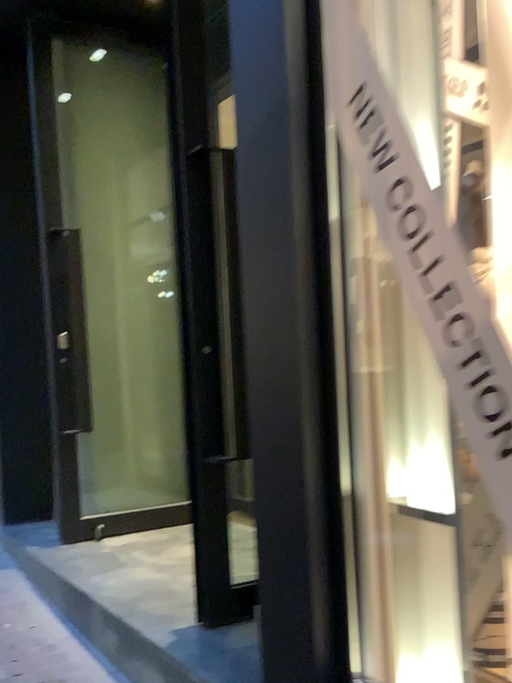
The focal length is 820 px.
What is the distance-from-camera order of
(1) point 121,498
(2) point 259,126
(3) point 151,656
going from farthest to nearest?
(1) point 121,498
(3) point 151,656
(2) point 259,126

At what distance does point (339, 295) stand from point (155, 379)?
2.60 m

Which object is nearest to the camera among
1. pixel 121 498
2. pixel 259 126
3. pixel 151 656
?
pixel 259 126

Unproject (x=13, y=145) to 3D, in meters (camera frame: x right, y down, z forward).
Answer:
(-1.35, -1.09, 4.54)

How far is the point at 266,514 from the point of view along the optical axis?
6.18 ft

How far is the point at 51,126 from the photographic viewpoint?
4.04 m

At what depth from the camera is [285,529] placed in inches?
73.7

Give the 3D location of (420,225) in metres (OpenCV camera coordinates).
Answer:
(0.32, -0.22, 1.61)

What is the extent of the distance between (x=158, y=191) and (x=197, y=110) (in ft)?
6.43

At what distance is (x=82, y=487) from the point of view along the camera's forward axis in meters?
4.25

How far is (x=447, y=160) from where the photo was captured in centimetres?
242

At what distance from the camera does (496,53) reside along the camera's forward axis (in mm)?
2527

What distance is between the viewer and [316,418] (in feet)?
6.16

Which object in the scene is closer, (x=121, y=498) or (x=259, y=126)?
(x=259, y=126)

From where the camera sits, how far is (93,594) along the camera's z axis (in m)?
3.03

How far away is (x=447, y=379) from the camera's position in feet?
4.96

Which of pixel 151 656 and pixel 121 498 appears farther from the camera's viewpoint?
pixel 121 498

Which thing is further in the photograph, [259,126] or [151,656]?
[151,656]

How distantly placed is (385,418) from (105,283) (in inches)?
109

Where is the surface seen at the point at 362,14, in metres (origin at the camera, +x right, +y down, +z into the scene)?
(0.26, -0.79, 2.02)

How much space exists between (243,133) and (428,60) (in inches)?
55.8

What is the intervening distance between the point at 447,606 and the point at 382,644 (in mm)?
1248

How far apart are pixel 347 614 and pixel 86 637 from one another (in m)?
1.42
